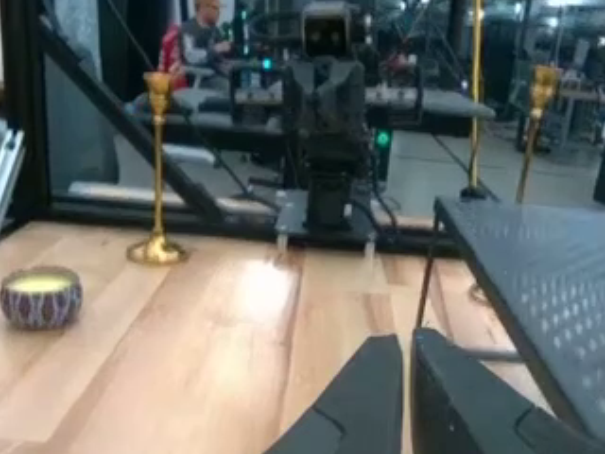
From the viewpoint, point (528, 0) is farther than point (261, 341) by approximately 413.8 cm.
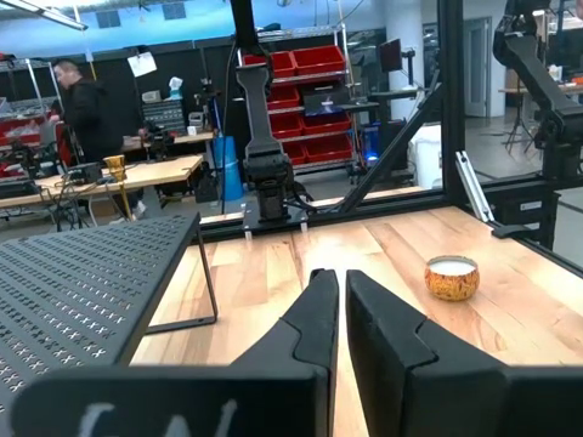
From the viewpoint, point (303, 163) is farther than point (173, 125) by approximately 112.8 cm.
